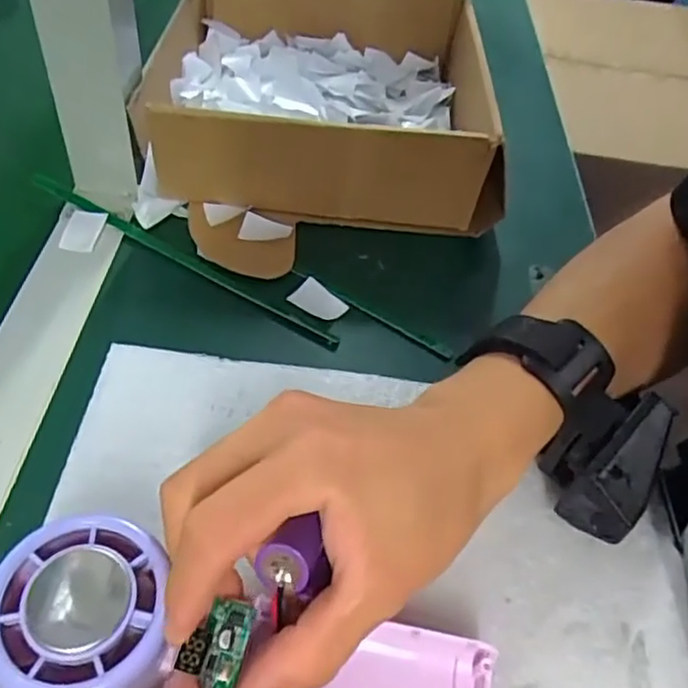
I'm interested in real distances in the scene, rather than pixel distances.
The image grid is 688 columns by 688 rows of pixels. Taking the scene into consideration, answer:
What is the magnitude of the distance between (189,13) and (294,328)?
25.5cm

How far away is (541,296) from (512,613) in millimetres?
150

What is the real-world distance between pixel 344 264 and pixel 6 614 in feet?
1.02

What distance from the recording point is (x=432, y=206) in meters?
0.40

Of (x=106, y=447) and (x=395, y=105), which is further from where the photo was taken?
(x=395, y=105)

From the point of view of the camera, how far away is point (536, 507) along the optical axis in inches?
11.65

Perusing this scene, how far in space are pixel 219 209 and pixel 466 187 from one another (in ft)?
0.50

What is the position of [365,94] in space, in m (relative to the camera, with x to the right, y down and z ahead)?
(0.016, -0.186, 0.472)

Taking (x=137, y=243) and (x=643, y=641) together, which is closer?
(x=643, y=641)

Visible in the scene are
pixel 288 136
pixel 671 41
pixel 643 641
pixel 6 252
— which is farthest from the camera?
pixel 671 41

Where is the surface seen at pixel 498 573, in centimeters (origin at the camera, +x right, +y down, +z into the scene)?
(6.4, 9.5, 27.7)

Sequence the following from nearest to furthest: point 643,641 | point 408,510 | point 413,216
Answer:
point 408,510 → point 643,641 → point 413,216

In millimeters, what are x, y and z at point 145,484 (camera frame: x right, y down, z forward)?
(-86, 60, 283)

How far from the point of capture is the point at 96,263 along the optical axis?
0.36 m

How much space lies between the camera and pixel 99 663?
19.4cm

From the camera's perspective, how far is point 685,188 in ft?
1.11

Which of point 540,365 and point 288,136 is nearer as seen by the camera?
point 540,365

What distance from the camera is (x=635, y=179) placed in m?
0.61

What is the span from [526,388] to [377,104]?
0.945ft

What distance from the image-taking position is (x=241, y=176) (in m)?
0.38

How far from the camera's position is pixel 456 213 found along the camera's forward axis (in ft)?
1.32

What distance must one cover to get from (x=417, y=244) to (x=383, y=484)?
0.27m

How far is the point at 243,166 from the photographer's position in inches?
14.68
